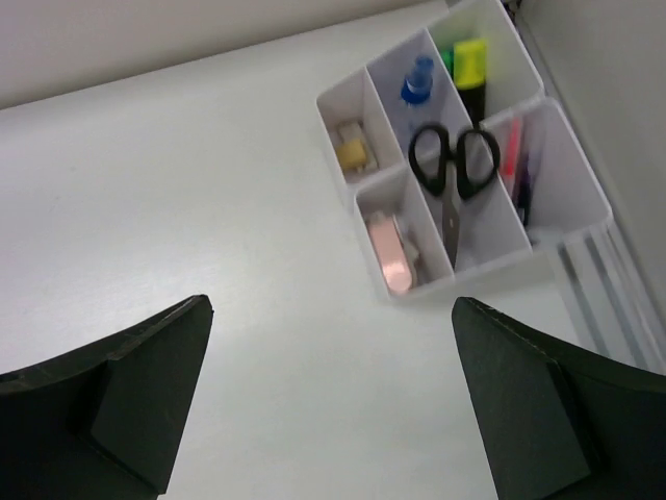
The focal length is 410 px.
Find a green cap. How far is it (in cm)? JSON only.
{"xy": [444, 52], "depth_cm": 33.6}
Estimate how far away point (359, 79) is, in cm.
33.9
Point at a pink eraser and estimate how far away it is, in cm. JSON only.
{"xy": [391, 250], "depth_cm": 32.6}
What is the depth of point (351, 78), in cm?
33.9
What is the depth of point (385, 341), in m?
0.38
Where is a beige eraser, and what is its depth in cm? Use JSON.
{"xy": [353, 152], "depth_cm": 38.3}
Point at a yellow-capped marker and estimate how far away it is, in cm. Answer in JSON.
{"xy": [471, 57], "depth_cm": 32.9}
